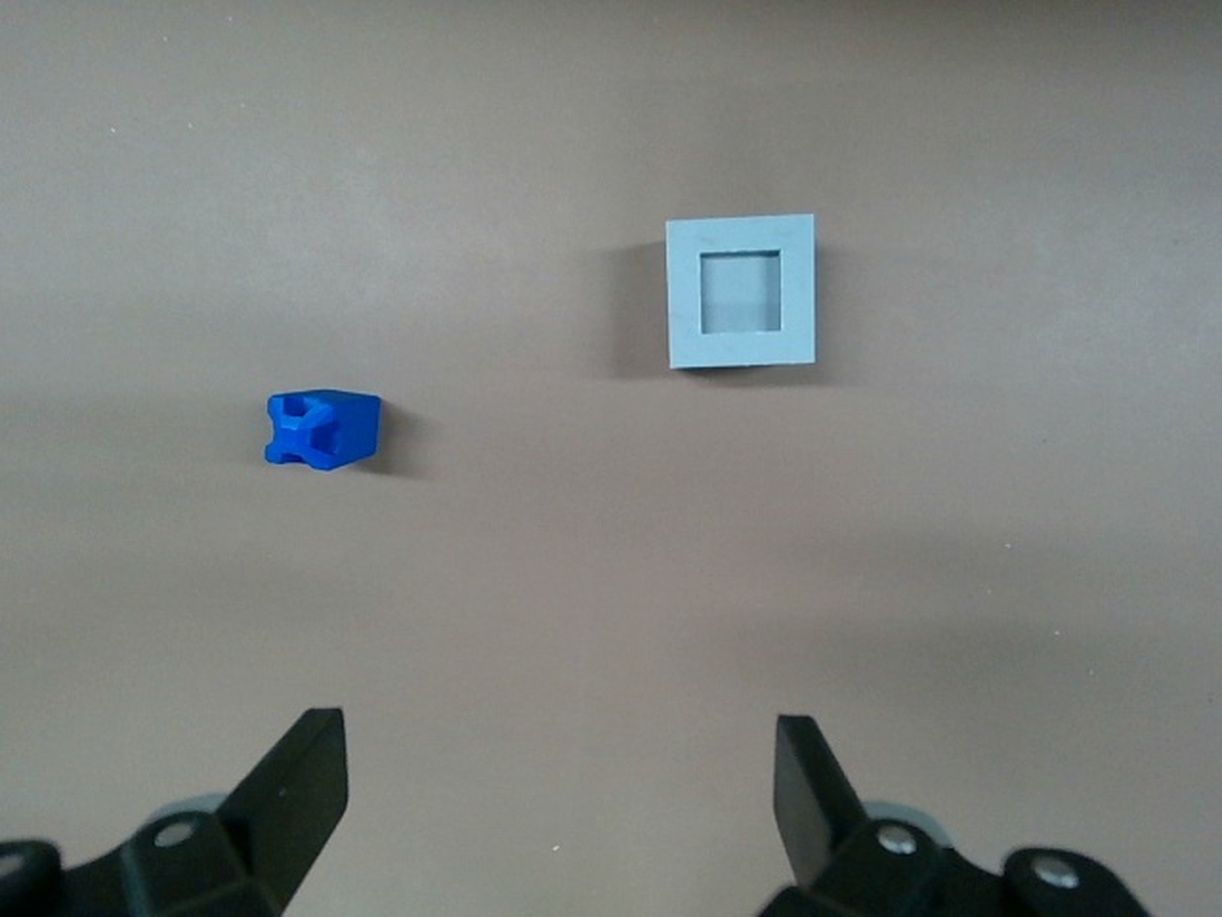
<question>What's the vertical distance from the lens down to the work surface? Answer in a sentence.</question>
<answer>It's 543mm up.</answer>
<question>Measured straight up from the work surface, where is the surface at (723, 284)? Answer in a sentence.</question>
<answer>Its height is 68mm.</answer>
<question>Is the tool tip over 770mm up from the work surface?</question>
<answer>No</answer>
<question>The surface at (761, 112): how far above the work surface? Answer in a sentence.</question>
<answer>Its height is 0mm.</answer>
